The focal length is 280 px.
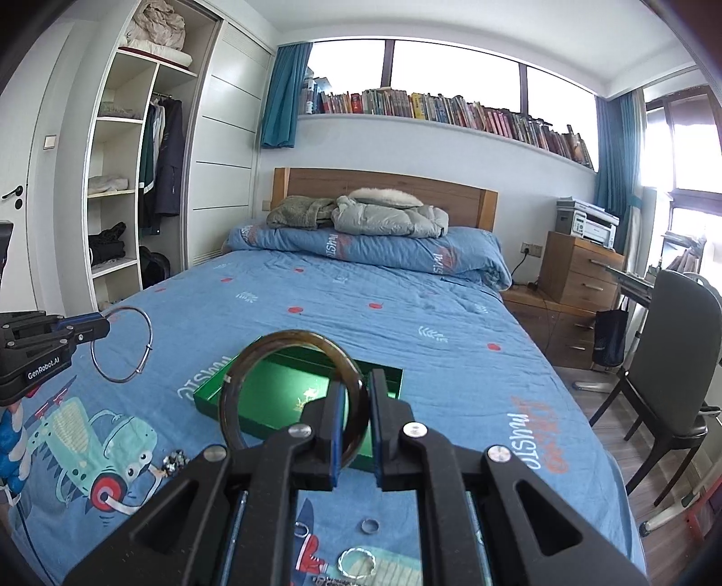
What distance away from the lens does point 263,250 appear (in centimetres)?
147.6

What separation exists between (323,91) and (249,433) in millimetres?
2210

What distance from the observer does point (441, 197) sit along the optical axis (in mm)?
1644

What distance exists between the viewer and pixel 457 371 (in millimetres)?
568

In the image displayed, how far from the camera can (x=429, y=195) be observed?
1658 millimetres

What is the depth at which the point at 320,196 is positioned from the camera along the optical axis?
181.1 cm

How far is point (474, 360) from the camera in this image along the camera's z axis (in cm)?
61.8

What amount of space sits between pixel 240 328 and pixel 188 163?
1.263m

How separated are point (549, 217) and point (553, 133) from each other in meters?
0.662

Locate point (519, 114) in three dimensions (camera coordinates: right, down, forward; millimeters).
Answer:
(1156, -1346, 1375)

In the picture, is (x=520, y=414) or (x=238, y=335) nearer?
(x=520, y=414)

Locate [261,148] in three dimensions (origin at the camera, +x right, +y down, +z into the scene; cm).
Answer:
(-74.0, -119.2, 180.6)

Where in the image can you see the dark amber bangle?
[252,360]

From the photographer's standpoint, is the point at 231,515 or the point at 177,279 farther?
the point at 177,279

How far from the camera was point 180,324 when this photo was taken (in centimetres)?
61.2

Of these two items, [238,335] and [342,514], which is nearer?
[342,514]

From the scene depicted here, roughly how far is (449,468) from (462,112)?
2.058 meters

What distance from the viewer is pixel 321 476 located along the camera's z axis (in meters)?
0.060
